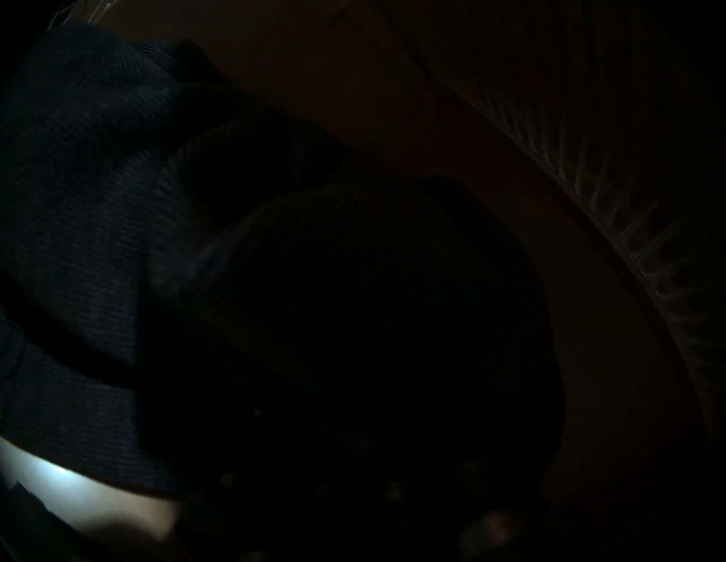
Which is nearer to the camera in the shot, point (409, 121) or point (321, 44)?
point (321, 44)

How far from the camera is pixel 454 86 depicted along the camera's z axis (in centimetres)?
18.3

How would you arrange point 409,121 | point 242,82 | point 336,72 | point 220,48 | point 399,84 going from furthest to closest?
point 409,121 > point 399,84 > point 336,72 > point 242,82 > point 220,48

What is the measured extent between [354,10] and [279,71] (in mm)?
65

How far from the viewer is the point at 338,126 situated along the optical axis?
0.232 m

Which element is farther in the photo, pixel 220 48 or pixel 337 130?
pixel 337 130

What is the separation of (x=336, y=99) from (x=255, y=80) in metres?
0.067

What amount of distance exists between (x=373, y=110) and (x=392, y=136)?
0.040m

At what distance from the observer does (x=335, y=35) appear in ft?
0.542

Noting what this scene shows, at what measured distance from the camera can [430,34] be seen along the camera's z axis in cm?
14.5

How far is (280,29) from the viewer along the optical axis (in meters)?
0.146

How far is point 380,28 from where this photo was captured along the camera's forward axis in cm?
16.8

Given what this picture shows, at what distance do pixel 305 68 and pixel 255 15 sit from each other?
0.052m

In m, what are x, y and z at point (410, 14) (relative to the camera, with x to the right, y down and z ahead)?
(0.031, -0.159, 0.139)

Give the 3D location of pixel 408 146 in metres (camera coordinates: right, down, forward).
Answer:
(0.052, -0.139, 0.280)

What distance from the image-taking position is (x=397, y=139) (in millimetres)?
269

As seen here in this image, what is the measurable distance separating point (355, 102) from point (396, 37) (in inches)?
2.30

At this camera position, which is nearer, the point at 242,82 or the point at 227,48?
the point at 227,48

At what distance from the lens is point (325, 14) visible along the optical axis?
0.150 metres

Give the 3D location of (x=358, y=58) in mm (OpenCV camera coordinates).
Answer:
(0, -165, 187)

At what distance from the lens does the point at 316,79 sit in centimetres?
18.9

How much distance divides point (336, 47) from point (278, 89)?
51mm

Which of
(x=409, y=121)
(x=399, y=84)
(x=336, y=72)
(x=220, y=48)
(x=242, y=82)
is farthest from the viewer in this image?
(x=409, y=121)
